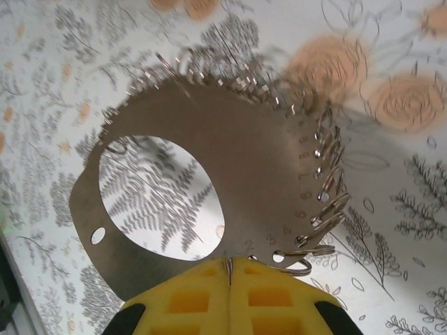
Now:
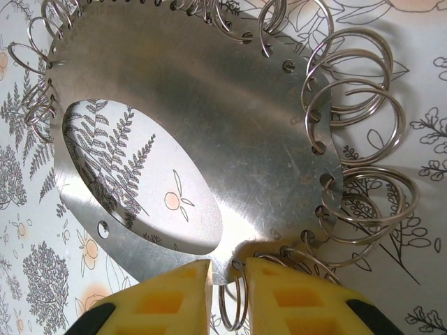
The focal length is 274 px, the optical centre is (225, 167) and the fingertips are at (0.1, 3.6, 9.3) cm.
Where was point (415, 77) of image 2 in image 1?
[394, 169]
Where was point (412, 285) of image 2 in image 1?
[390, 301]
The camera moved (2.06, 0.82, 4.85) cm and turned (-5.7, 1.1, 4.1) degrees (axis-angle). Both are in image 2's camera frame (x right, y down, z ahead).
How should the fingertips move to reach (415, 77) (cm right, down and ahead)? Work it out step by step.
Match in image 1: (394, 169)
Lens distortion: small
Without the rotation = (394, 169) rotated by (5.7, -1.1, -4.1) degrees = (387, 130)
Disparity in y = 130 − 77 = 53 px
Pixels from centre = 130 − 167 = -37 px
Depth = (focal length × move down − pixels from centre × move ahead) / disparity = (274 × 0.82 − (-37) × 4.85) / 53 = (224.68 − (-179.45)) / 53 = 404.13 / 53 = 7.6 cm
Right of the camera ≈ 5.4 cm
Down from the camera ≈ -2.6 cm
Offset = (right, down, depth) − fingertips = (5.4, -2.6, 7.6) − (0.1, 3.6, 9.3) = (5.3, -6.2, -1.7) cm
Between the fingers? no
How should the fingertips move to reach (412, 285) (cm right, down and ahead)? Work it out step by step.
Match in image 1: (390, 301)
Lens distortion: small
Without the rotation = (390, 301) rotated by (5.7, -1.1, -4.1) degrees = (384, 256)
Disparity in y = 256 − 285 = -29 px
Pixels from centre = 256 − 167 = 89 px
Depth = (focal length × move down − pixels from centre × move ahead) / disparity = (274 × 0.82 − 89 × 4.85) / (-29) = (224.68 − 431.65) / (-29) = -206.97 / (-29) = 7.1 cm
Right of the camera = (x − centre x) × depth / focal length = (412 − 225) × 7.1 / 274 = 4.8 cm
Down from the camera = (y − centre y) × depth / focal length = (285 − 167) × 7.1 / 274 = 3.1 cm
Offset = (right, down, depth) − fingertips = (4.8, 3.1, 7.1) − (0.1, 3.6, 9.3) = (4.7, -0.5, -2.2) cm
Between the fingers? maybe
